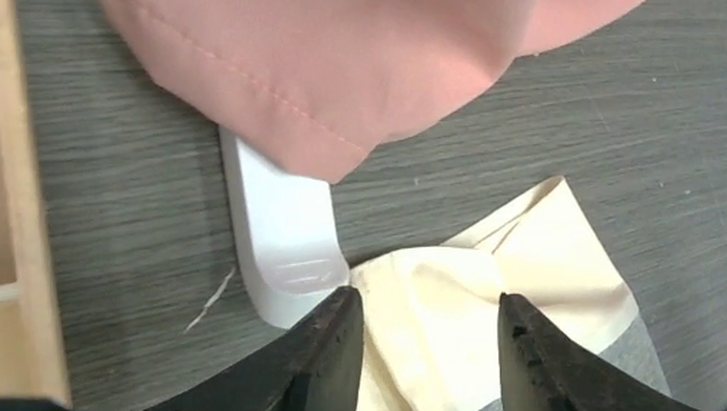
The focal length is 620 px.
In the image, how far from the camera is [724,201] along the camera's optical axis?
1.092ft

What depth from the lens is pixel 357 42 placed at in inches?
7.54

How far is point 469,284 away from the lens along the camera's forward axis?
0.25 meters

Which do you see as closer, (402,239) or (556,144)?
(402,239)

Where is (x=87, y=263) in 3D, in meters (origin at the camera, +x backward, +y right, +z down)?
(-0.196, -0.082, 0.018)

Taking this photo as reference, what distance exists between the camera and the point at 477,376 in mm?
245

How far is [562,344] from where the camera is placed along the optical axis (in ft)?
0.33

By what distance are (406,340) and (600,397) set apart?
6.15 inches

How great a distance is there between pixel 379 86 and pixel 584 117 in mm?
142

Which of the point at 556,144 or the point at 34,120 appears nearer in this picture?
the point at 34,120

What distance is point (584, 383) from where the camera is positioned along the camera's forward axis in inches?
3.31

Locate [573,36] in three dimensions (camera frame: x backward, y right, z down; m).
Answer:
(-0.276, 0.096, -0.077)

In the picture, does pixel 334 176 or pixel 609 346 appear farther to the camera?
pixel 609 346

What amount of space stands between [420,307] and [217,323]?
0.07 m

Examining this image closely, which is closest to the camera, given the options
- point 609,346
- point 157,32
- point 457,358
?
point 157,32

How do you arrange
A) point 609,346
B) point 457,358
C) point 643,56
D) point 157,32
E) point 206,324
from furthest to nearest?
point 643,56, point 609,346, point 457,358, point 206,324, point 157,32

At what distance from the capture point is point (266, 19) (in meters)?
0.18

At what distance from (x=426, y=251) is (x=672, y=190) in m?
0.16

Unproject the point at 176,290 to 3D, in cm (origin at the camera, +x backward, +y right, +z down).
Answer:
(-20.5, -5.9, 2.7)

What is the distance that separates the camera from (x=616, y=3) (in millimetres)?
284

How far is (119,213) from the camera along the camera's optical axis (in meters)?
0.20

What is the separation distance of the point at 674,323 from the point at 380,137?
7.93 inches

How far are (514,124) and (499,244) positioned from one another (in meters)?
0.06
